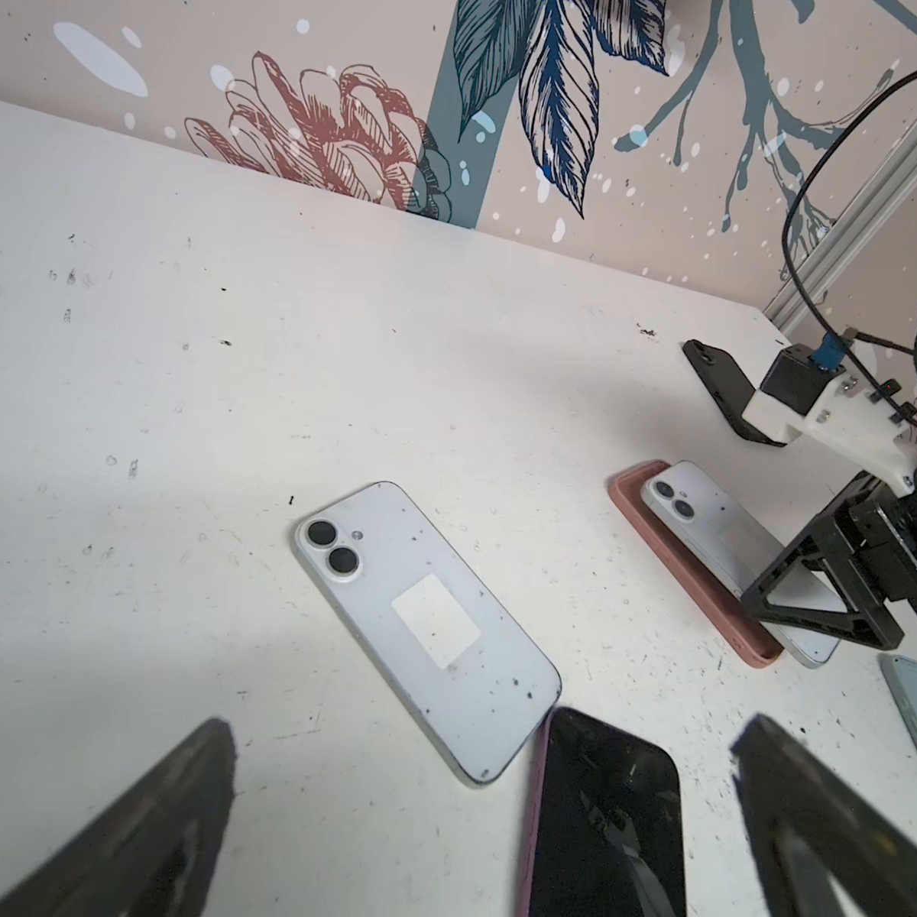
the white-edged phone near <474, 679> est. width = 2.7 inches.
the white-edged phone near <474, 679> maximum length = 5.7 inches.
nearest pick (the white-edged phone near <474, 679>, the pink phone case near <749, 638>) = The white-edged phone.
